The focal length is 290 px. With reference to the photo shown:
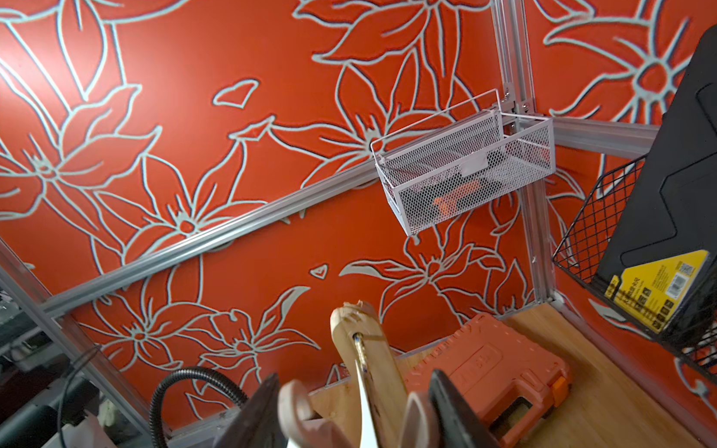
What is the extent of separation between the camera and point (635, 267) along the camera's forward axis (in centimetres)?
28.8

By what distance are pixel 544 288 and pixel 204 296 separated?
79.3 centimetres

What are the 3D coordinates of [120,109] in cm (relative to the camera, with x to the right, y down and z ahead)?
(-41.3, -18.6, 49.7)

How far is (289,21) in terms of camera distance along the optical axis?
1.576ft

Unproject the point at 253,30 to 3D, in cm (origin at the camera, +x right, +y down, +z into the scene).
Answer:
(-17.5, -30.1, 47.8)

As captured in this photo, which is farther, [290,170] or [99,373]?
[99,373]

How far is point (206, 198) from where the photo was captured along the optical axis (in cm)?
56.8

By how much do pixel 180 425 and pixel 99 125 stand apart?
72.1 cm

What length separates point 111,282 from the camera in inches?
23.03

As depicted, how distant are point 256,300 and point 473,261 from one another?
0.51 meters

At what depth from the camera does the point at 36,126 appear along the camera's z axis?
49.3 cm

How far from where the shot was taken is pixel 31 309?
57.6cm

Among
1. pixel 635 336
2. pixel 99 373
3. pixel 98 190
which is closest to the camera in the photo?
pixel 635 336

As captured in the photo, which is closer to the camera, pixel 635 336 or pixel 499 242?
pixel 635 336

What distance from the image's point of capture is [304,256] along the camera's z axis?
2.091 feet

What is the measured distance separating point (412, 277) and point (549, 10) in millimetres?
514

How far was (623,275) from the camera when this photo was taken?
11.75 inches
